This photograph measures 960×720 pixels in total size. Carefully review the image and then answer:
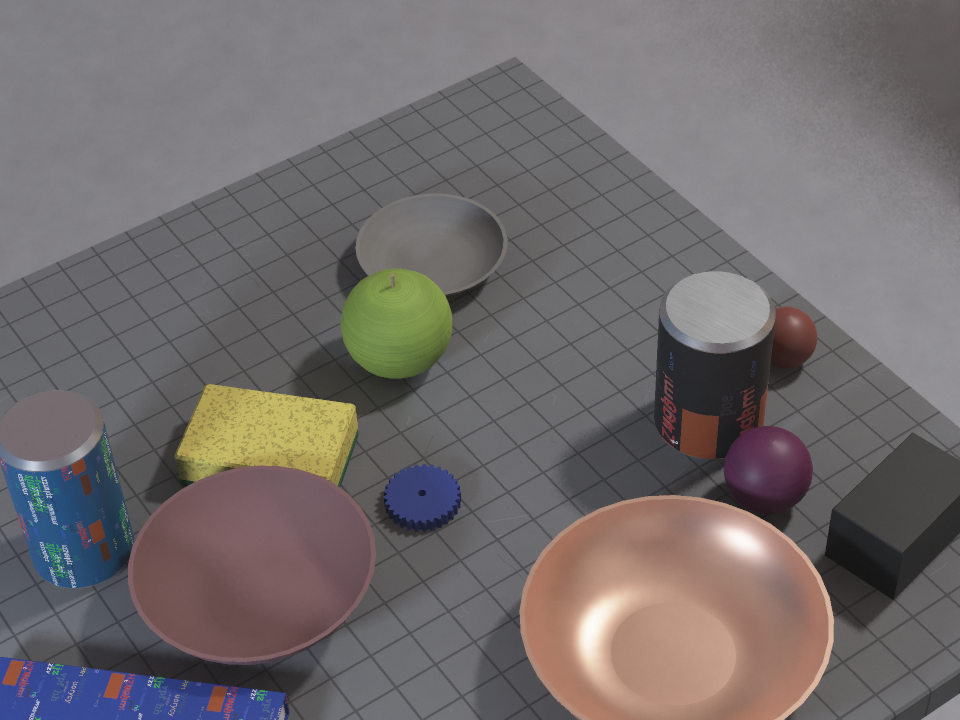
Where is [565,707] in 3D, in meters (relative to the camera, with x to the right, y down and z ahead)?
(0.049, 0.199, 1.082)

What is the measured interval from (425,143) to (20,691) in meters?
0.577

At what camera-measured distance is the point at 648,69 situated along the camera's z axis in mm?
2791

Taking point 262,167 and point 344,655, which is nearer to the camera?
point 344,655

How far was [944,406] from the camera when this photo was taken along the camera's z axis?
90.71 inches

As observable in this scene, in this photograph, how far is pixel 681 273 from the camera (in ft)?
4.559

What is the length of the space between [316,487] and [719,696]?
28.7 cm

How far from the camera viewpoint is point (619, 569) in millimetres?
1185

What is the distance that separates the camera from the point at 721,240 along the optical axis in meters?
1.413

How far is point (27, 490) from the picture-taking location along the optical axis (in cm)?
113.4

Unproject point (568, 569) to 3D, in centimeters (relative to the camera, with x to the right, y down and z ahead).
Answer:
(5.5, 13.0, 117.2)

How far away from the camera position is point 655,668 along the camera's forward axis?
44.99 inches

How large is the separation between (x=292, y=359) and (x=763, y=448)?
349 mm

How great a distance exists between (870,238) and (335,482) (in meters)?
1.439

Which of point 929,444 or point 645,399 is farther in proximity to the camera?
point 645,399

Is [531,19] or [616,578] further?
[531,19]

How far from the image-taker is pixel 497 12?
9.524ft
